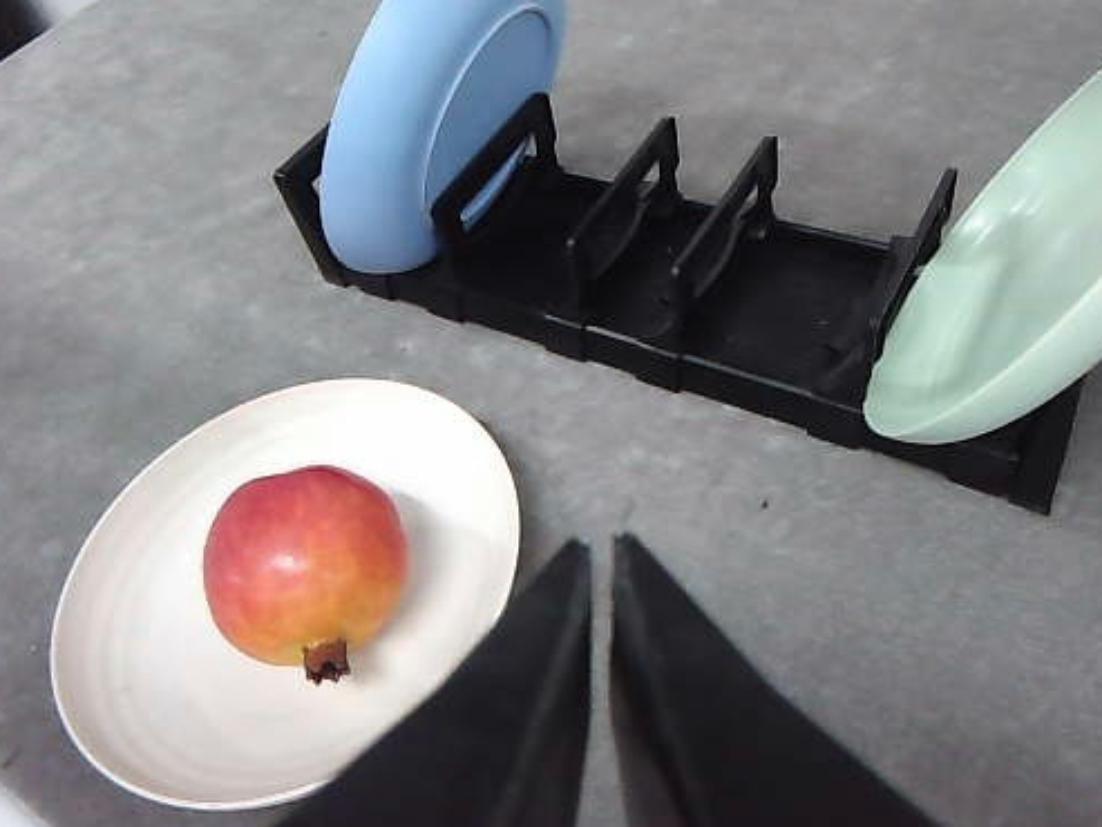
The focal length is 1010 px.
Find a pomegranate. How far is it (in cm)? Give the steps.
Position in the image: (309, 566)
Opposite edges: (266, 662), (344, 469)
Apparent span = √((344 − 266)² + (662 − 469)²) = 208 px
Physical span ≈ 7.8 cm
Distance = focal length × physical span ÷ apparent span = 1010 × 7.8 ÷ 208 = 37.9 cm
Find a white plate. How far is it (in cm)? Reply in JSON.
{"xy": [141, 671], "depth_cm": 42.2}
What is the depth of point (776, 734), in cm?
7.9
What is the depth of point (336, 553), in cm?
38.7
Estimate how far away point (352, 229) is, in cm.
48.4
